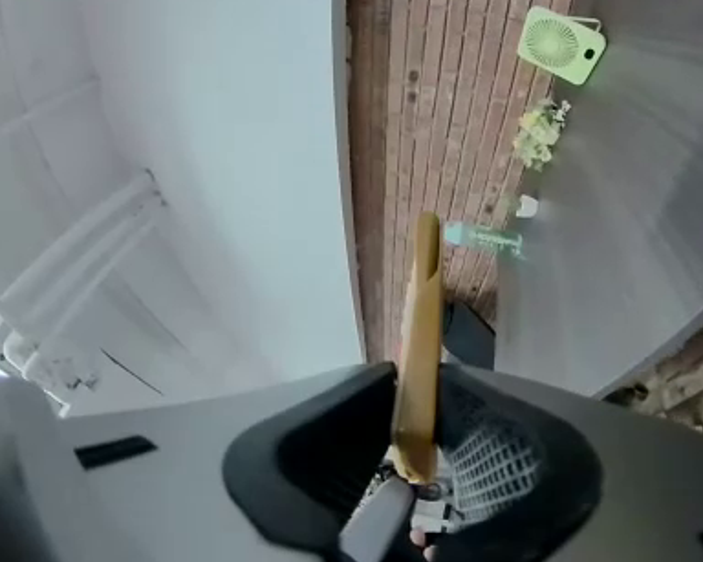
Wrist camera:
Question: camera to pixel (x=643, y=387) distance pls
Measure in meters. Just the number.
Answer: 0.782

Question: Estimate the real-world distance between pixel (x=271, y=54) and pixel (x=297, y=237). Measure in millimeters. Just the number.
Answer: 844

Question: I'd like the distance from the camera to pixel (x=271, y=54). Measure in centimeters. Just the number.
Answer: 74.6

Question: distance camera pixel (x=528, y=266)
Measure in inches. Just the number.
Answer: 24.8

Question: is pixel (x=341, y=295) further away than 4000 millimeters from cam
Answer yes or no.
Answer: No.

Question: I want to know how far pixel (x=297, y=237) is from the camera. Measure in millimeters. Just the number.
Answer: 1421

